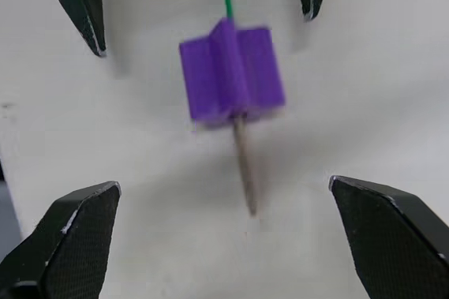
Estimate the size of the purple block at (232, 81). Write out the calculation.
True span ≈ 3.5 cm
Opposite edges: (221, 20), (239, 115)
Span in pixels = √((239 - 221)² + (115 - 20)²) = 97 px
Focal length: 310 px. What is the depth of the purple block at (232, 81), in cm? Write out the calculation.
Distance = focal length × true span / span in pixels = 310 × 3.5 / 97 = 11.2 cm
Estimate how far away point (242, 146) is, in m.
0.12
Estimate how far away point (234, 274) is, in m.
0.12
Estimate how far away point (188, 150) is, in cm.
12.9
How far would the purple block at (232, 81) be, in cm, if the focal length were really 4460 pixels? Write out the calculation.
Distance = focal length × true span / span in pixels = 4460 × 3.5 / 97 = 160.9 cm
